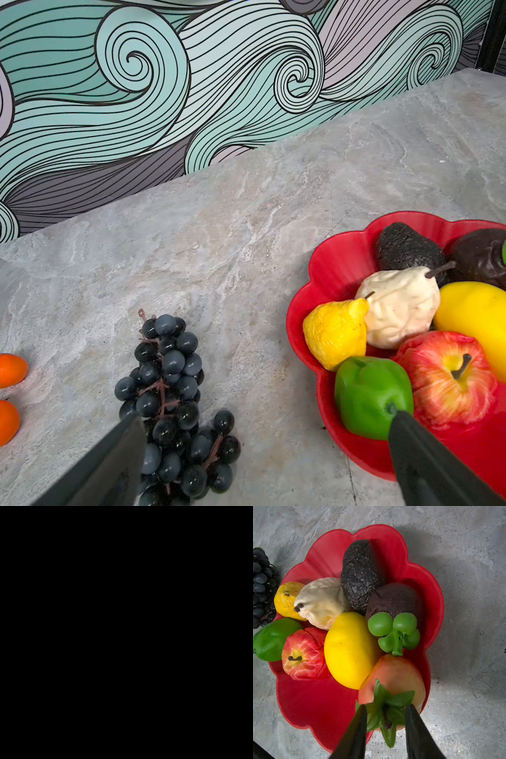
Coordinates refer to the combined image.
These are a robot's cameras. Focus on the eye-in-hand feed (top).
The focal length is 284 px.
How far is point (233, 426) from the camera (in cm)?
24.6
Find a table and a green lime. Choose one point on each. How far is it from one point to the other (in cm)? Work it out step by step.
Table: at (261, 196), depth ~ 47.3 cm
Green lime: at (371, 395), depth ~ 17.5 cm
Gap across the image ~ 18.9 cm
Depth gap = 47.3 - 17.5 = 29.8 cm
Distance = sqrt(gap across the image**2 + depth gap**2) = sqrt(18.9**2 + 29.8**2) = 35.3 cm
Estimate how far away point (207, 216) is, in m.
0.464
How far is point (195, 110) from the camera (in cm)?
52.9
